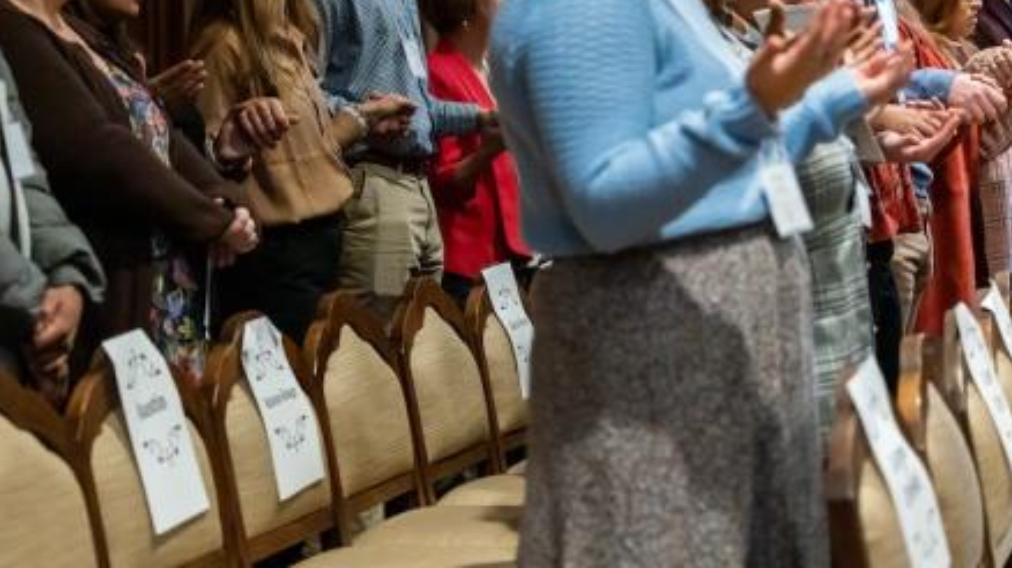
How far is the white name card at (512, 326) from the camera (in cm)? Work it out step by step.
Endpoints: (484, 268), (528, 396)
Real span ≈ 25.1 cm
Span in pixels = √((528 − 484)² + (396 − 268)²) = 135 px
Focal length ≈ 2110 px
Depth = focal length × real span ÷ span in pixels = 2110 × 25.1 ÷ 135 = 392.3 cm
